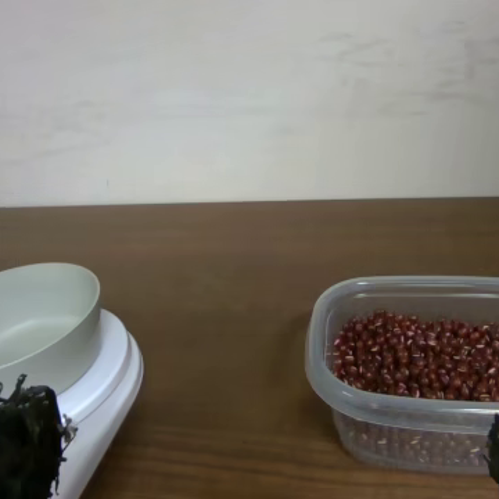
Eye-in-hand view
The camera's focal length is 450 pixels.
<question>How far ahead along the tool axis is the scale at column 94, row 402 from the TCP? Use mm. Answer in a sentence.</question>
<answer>In the gripper's forward direction, the gap from the tips to the scale at column 94, row 402 measures 146mm.</answer>
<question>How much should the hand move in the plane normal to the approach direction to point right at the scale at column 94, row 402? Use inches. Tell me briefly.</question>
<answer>It's 4.8in left and 5.4in down in the gripper's frame.</answer>
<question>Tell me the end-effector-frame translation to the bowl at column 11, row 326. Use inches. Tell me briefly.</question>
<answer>Go 8.1in left, 4.8in down and 8.2in forward.</answer>
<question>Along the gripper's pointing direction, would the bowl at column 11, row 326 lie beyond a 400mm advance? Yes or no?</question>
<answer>no</answer>
